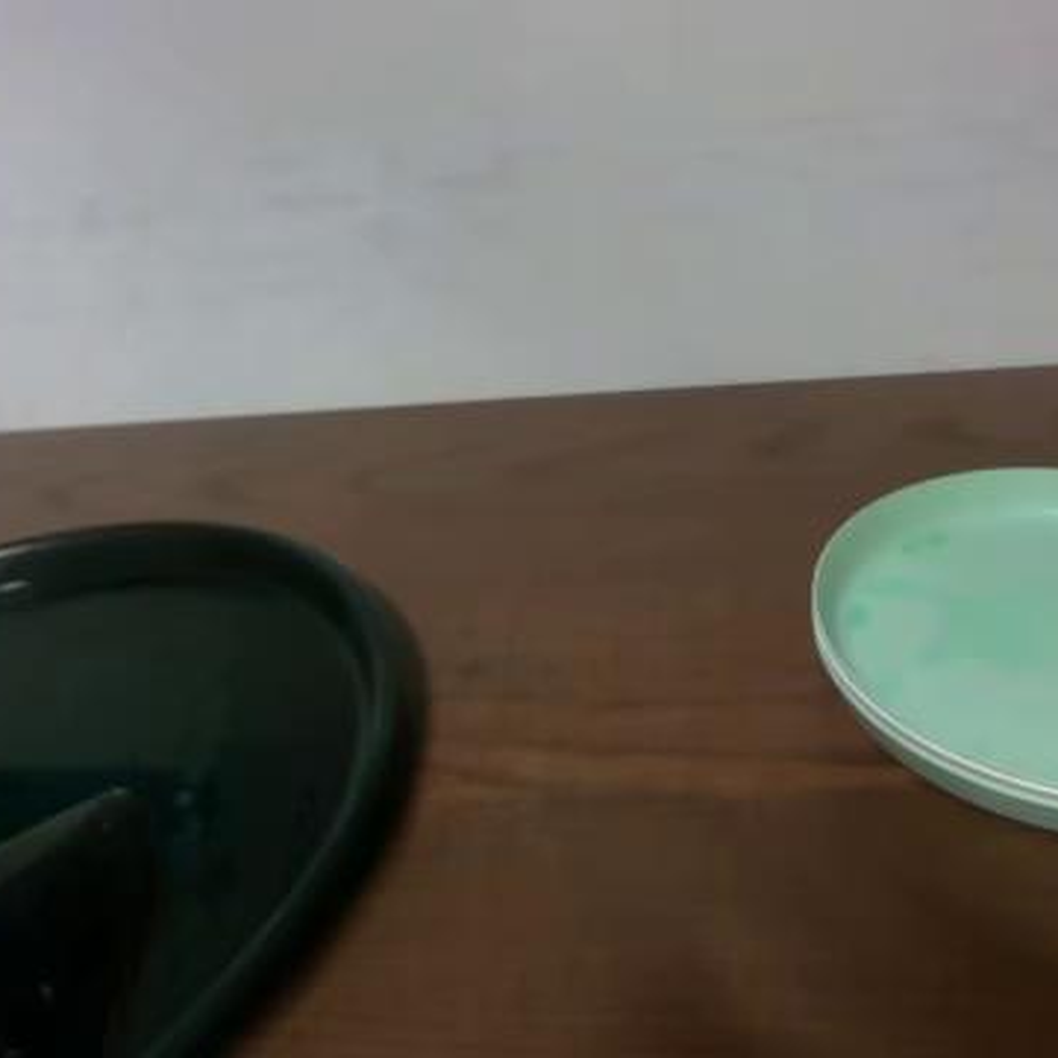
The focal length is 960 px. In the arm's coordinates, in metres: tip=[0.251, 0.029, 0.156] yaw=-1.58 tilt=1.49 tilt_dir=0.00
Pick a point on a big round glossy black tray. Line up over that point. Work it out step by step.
Big round glossy black tray: pixel (171, 662)
Going straight down, the gripper lands: below the picture
Gap right in the picture ≈ -0.224 m
Gap up in the picture ≈ 0.273 m
Picture right, in the arm's axes = (cos(yaw), sin(yaw)) = (cos(-1.58), sin(-1.58)) = (-0.009, -1.000)
Picture up, in the arm's axes = (-sin(yaw), cos(yaw)) = (1.000, -0.009)
Move = gap right * picture right + gap up * picture up = -0.224 * (-0.009, -1.000) + 0.273 * (1.000, -0.009) = (0.275, 0.222) m
Goal = tip + move = (0.251, 0.029) + (0.275, 0.222) = (0.526, 0.251) m
Distance to move = sqrt(0.275^2 + 0.222^2) = 0.353 m
Lined up already (within 0.02 m)? 0.353 >= 0.02, so no
